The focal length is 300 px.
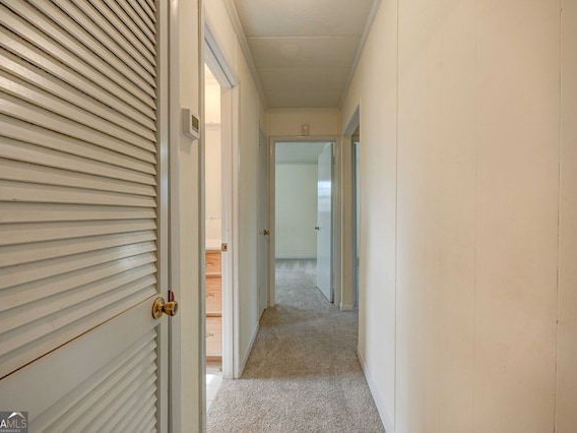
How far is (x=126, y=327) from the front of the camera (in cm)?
71

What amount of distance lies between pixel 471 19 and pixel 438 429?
1279 millimetres

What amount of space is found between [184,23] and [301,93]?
7.24 feet

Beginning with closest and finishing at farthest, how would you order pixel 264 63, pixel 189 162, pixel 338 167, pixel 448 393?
1. pixel 448 393
2. pixel 189 162
3. pixel 264 63
4. pixel 338 167

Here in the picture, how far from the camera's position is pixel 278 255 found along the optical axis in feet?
24.7

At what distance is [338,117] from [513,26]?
3129 millimetres

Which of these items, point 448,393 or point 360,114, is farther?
point 360,114

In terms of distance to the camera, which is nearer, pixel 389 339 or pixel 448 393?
pixel 448 393

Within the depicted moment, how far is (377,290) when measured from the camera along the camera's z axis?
6.13ft

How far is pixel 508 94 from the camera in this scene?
69 cm

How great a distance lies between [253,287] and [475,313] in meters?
2.16

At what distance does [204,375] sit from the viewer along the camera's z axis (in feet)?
4.59

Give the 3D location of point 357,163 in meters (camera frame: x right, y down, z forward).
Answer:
(0.86, -0.67, 3.78)

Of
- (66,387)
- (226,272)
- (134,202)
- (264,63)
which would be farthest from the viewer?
(264,63)

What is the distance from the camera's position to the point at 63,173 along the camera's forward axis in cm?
54

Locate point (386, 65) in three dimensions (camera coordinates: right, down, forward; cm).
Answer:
(54, -83, 165)

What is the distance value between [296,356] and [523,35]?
2.47m

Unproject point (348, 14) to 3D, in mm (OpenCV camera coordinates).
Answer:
(388, -1293, 1937)

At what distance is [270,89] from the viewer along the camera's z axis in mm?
3158

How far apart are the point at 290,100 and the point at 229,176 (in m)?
1.73

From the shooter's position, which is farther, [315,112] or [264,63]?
[315,112]

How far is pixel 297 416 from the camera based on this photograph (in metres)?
1.79

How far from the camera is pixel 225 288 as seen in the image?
2.12 metres
